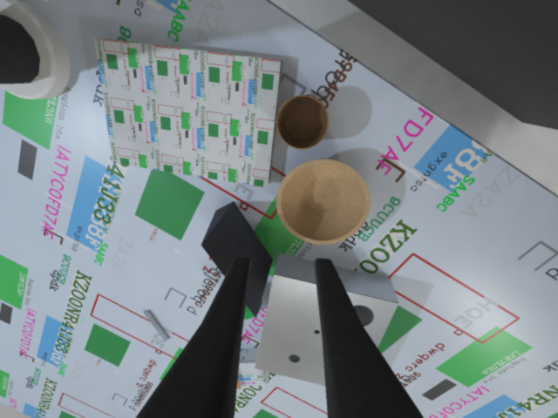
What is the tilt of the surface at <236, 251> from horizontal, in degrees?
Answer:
around 90 degrees
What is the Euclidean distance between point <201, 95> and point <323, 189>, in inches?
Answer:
around 6.2 in
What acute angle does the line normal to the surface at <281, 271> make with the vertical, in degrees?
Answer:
around 89 degrees
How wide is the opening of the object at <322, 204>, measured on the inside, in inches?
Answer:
around 3.3 in
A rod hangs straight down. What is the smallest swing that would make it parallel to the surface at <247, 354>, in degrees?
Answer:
around 0 degrees
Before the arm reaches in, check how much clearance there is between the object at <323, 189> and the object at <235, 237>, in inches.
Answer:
around 2.0 in
